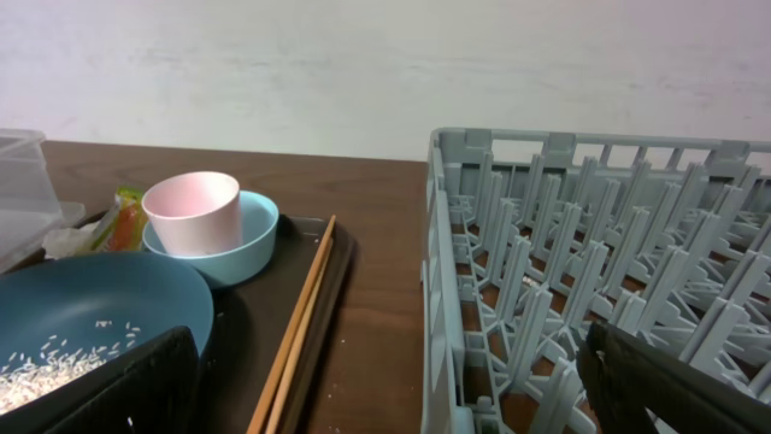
Please find the distance between the grey lattice dishwasher rack at (569,242) and the gripper's fingertips. Give it in m. Round it. Reply in plain English.
The separation between the fingertips and the grey lattice dishwasher rack at (569,242) measures 0.28 m.

left or right to line up w/ the pale pink cup at (181,193)? Reply in plain English.
Measured against the claw, the pale pink cup at (181,193) lies left.

What's the remaining forward stroke to the pale pink cup at (181,193) in m? Round it. Reply in plain English.
Counting only the direction the gripper points, the pale pink cup at (181,193) is ahead of the jaw tips by 0.25 m.

